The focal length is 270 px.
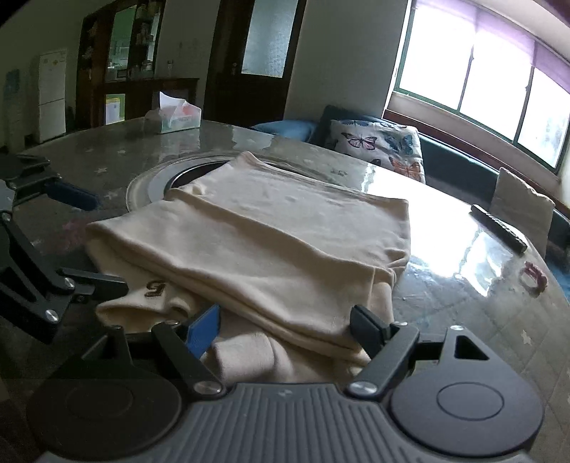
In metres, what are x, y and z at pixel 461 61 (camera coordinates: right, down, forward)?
(1.719, -1.804, 1.651)

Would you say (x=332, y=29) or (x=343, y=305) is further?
(x=332, y=29)

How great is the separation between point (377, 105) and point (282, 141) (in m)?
1.517

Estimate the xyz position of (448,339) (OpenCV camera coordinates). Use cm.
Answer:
(5.6, 3.1, 7.3)

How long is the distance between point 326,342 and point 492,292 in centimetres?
25.5

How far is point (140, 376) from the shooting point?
0.055 meters

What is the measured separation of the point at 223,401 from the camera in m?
0.050

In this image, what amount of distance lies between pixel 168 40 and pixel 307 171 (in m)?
2.841

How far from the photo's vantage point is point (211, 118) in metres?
2.370

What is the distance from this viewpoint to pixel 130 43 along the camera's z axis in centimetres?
218.1

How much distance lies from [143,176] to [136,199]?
7.2cm

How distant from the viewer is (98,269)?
0.563 ft

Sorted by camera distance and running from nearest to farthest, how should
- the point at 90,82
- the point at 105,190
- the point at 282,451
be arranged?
1. the point at 282,451
2. the point at 105,190
3. the point at 90,82

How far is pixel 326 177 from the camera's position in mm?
439

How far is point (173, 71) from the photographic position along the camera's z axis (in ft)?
6.909

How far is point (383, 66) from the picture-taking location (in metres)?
1.511

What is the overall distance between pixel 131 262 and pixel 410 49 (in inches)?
113.75

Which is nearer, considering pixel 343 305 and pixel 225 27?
pixel 343 305

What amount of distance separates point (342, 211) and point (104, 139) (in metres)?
0.543

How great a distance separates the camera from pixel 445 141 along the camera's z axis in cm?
176.5

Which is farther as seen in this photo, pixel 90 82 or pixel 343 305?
pixel 90 82

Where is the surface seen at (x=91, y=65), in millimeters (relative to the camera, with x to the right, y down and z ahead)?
(-3000, -2821, 2531)

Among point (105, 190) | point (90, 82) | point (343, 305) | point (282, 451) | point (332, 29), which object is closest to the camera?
point (282, 451)
